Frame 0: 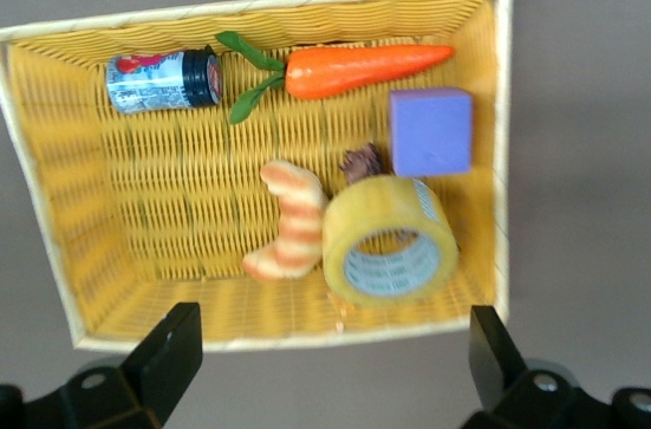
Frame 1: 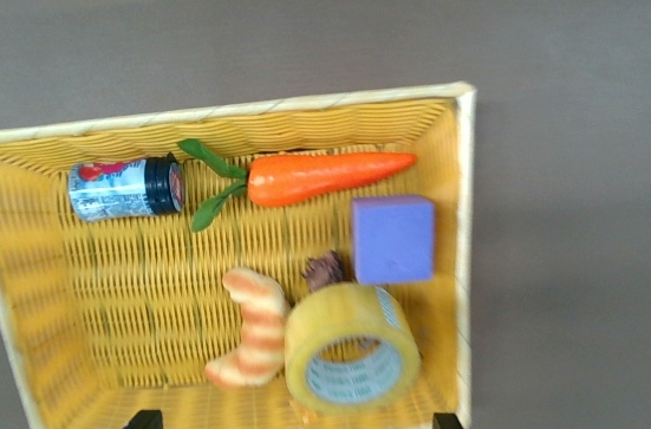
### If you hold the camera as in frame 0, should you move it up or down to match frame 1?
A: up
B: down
A

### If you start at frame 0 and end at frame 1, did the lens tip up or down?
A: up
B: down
A

